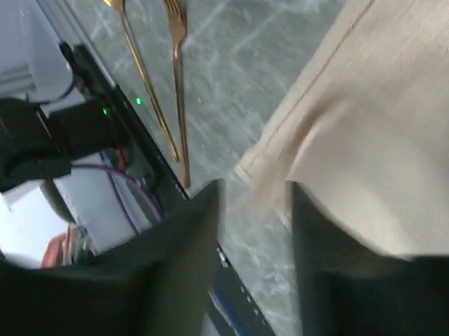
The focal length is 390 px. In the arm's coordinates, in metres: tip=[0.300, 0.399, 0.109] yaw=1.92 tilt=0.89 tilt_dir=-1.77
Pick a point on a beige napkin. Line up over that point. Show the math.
Beige napkin: pixel (424, 124)
Going straight down, the gripper lands at: (379, 126)
Offset right in the picture ≈ 0.023 m
Offset up in the picture ≈ 0.009 m
Picture right, in the arm's axes = (cos(yaw), sin(yaw)) = (cos(1.92), sin(1.92)) = (-0.342, 0.940)
Picture up, in the arm's axes = (-sin(yaw), cos(yaw)) = (-0.940, -0.342)
Move = offset right · picture right + offset up · picture up = 0.023 · (-0.342, 0.940) + 0.009 · (-0.940, -0.342) = (-0.016, 0.019) m
Target = tip + move = (0.300, 0.399) + (-0.016, 0.019) = (0.284, 0.418) m
Length of the move = √((-0.016)² + 0.019²) = 0.025 m
Lined up already (within 0.02 m)? 0.025 ≥ 0.02, so no
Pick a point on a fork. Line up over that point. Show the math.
Fork: pixel (177, 24)
Going straight down, the gripper lands at: (379, 126)
Offset right in the picture ≈ -0.182 m
Offset up in the picture ≈ 0.032 m
Picture right, in the arm's axes = (cos(yaw), sin(yaw)) = (cos(1.92), sin(1.92)) = (-0.342, 0.940)
Picture up, in the arm's axes = (-sin(yaw), cos(yaw)) = (-0.940, -0.342)
Move = offset right · picture right + offset up · picture up = -0.182 · (-0.342, 0.940) + 0.032 · (-0.940, -0.342) = (0.032, -0.182) m
Target = tip + move = (0.300, 0.399) + (0.032, -0.182) = (0.332, 0.217) m
Length of the move = √(0.032² + (-0.182)²) = 0.185 m
Lined up already (within 0.02 m)? 0.185 ≥ 0.02, so no
